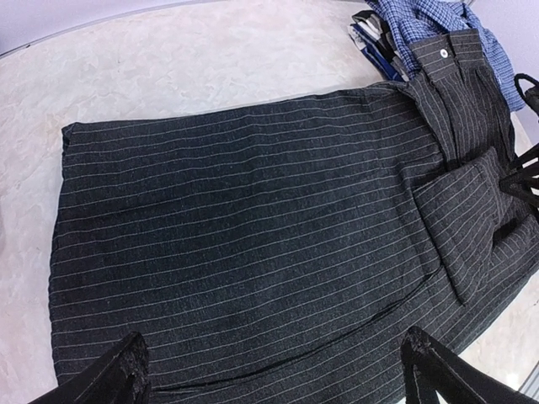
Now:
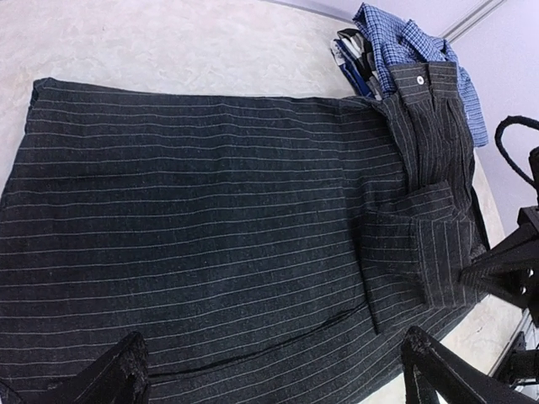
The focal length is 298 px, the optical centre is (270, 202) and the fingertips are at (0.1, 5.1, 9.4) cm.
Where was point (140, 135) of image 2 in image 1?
[172, 161]
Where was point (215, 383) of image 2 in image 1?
[271, 384]
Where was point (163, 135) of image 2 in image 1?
[195, 157]
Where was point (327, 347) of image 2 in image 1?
[377, 340]
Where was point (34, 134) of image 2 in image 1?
[71, 179]
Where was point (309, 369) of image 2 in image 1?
[361, 363]
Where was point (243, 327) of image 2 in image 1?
[294, 330]
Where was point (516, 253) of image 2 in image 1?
out of view
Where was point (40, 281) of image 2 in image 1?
[100, 310]
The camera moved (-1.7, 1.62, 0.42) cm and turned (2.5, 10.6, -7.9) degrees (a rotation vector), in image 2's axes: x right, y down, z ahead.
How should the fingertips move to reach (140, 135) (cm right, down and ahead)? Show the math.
Match in image 1: (172, 161)
Lens distortion: too large to triangulate
Estimated depth ≈ 22.9 cm
Right of the camera ≈ -10.9 cm
Down from the camera ≈ -5.7 cm
Offset = (right, down, depth) − fingertips = (-10.9, -5.7, 22.9) − (0.1, 5.1, 9.4) = (-11.0, -10.8, 13.5) cm
If I closed now, would that point be between the fingertips? no
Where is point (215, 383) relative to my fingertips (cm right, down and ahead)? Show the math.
Match in image 1: (271, 384)
Lens distortion: too large to triangulate
Estimated depth ≈ 20.0 cm
Right of the camera ≈ -4.3 cm
Down from the camera ≈ 14.1 cm
Offset = (right, down, depth) − fingertips = (-4.3, 14.1, 20.0) − (0.1, 5.1, 9.4) = (-4.4, 9.0, 10.6) cm
If I closed now, would that point be between the fingertips? no
